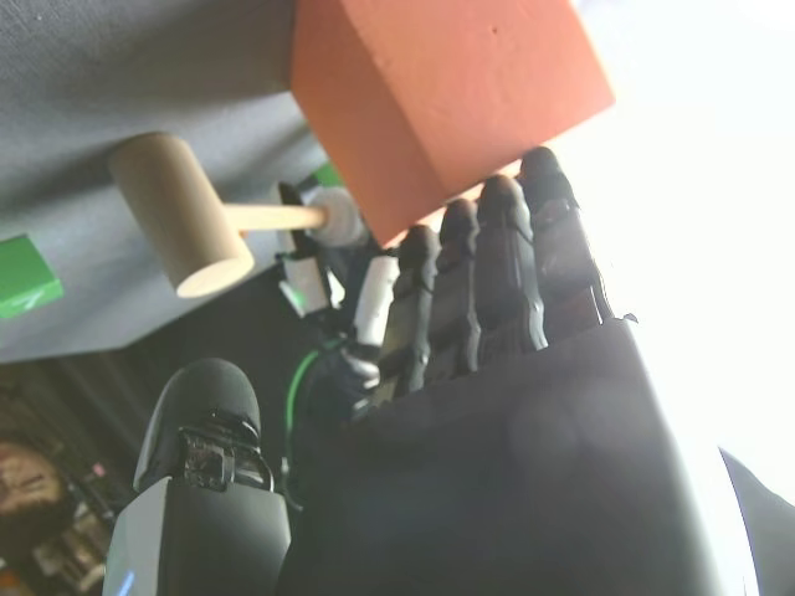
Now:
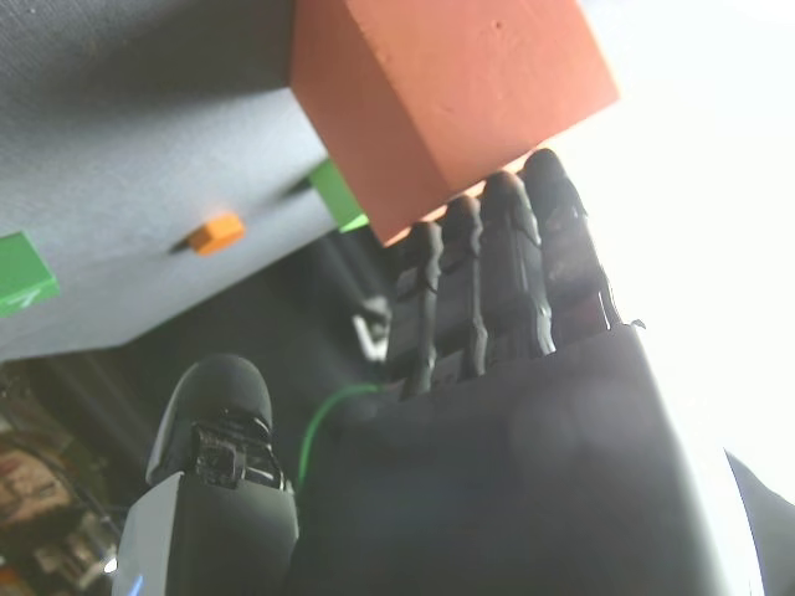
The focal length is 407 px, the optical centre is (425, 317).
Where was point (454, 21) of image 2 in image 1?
[451, 27]
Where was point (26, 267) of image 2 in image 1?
[30, 269]
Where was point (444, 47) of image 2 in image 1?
[441, 52]
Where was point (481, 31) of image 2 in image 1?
[478, 36]
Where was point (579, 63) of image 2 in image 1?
[575, 67]
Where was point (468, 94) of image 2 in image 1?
[465, 98]
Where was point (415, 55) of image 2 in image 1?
[413, 60]
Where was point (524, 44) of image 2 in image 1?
[521, 48]
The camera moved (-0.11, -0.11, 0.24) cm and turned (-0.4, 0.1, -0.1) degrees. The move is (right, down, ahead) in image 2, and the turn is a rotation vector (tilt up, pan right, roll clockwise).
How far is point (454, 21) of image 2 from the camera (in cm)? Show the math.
In image 1: (451, 27)
Lens distortion: small
Without the rotation = (451, 27) rotated by (0.4, -0.1, 0.1) degrees = (451, 23)
Parallax in x = 451 - 454 = -3 px, too small to triangulate
Estimated depth ~ 15.5 cm
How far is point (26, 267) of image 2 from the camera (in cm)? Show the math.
In image 1: (30, 269)
Lens distortion: small
Without the rotation = (30, 269) rotated by (0.4, -0.1, 0.1) degrees = (28, 265)
Parallax in x = 28 - 26 = 2 px, too small to triangulate
Estimated depth ~ 20.3 cm
